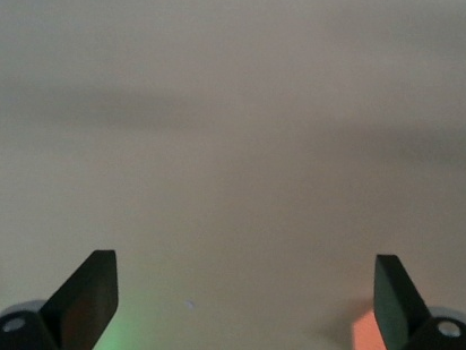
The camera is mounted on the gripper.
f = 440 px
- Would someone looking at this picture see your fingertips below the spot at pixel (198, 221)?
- Yes.
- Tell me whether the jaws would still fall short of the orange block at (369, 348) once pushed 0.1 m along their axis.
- Yes
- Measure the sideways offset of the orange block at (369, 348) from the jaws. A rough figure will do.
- Something like 0.10 m right.
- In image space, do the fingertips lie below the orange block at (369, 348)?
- No.
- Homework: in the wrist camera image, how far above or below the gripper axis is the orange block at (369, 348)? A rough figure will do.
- Target offset 0.19 m down.
